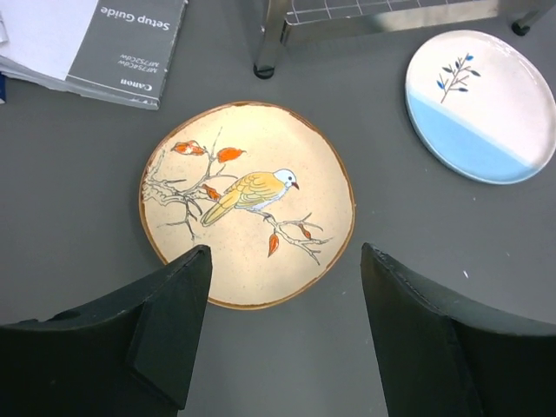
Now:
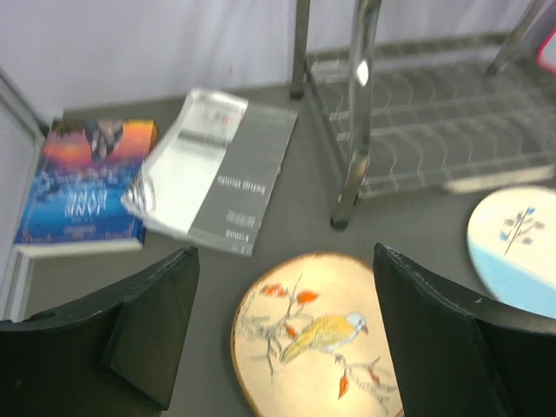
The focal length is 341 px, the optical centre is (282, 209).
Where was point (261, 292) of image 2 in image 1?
[173, 151]
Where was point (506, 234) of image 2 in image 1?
[444, 83]
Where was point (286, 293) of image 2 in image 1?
[203, 151]
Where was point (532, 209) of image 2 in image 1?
[471, 57]
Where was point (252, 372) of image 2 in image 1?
[169, 239]
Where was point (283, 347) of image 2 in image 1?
[204, 211]
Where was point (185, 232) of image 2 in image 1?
[62, 80]
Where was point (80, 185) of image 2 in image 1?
out of view
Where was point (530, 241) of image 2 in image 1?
[465, 89]
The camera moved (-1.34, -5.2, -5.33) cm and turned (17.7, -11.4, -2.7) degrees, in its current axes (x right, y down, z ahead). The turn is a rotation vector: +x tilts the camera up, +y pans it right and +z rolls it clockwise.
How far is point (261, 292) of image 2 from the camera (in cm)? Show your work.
Same point in image 1: (173, 151)
Lens distortion: small
Without the rotation = (173, 151) rotated by (-17.7, 11.4, 2.7) degrees = (245, 254)
Shift in y = 254 - 292 = -38 px
Pixels from centre = 254 - 209 = 45 px
Depth = (focal length × move down - pixels from centre × move ahead) / shift = (341 × (-5.2) - 45 × (-5.33)) / (-38) = (-1773.2 - (-239.85)) / (-38) = -1533.35 / (-38) = 40.4 cm
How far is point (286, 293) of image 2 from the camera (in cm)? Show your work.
Same point in image 1: (203, 151)
Lens distortion: small
Without the rotation = (203, 151) rotated by (-17.7, 11.4, 2.7) degrees = (273, 256)
Shift in y = 256 - 293 = -37 px
Pixels from centre = 256 - 209 = 47 px
Depth = (focal length × move down - pixels from centre × move ahead) / shift = (341 × (-5.2) - 47 × (-5.33)) / (-37) = (-1773.2 - (-250.51)) / (-37) = -1522.69 / (-37) = 41.2 cm
